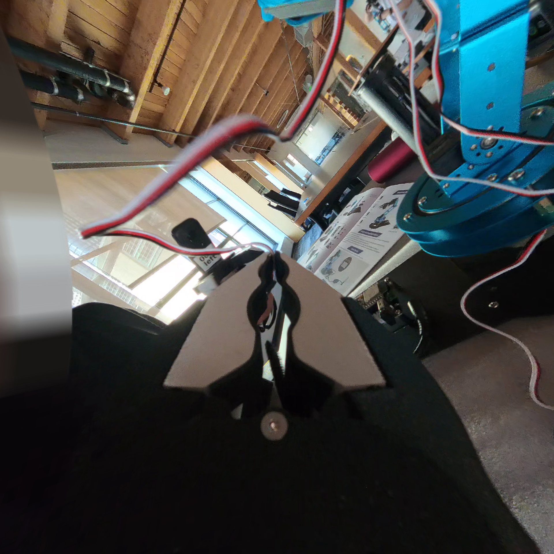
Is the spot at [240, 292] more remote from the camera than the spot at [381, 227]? No.
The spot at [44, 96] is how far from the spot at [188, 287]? Around 84.8 inches.
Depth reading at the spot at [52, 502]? Around 8.1 inches.
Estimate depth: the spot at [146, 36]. Around 108.9 inches.
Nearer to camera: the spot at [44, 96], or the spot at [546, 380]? The spot at [546, 380].
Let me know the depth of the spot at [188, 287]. Around 106.6 inches.
